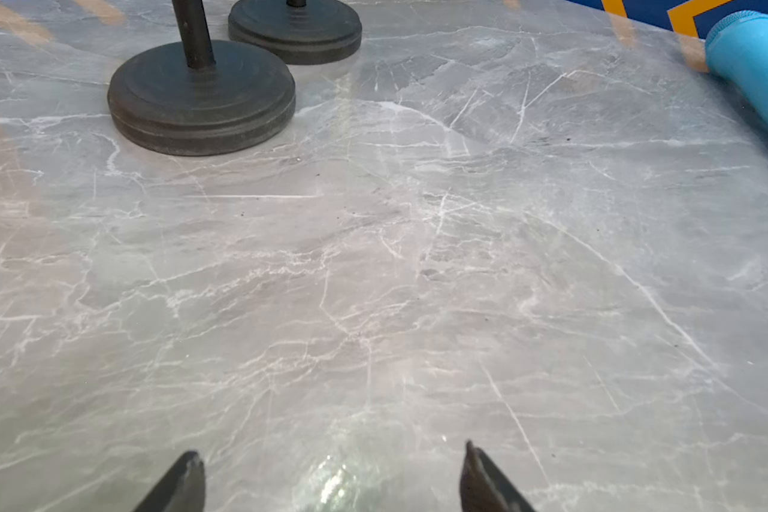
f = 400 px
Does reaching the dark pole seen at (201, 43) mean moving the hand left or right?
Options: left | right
left
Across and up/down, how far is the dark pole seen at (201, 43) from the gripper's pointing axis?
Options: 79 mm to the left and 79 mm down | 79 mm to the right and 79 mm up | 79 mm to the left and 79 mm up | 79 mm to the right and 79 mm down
79 mm to the left and 79 mm up
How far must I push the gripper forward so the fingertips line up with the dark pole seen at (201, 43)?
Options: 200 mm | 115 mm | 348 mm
200 mm
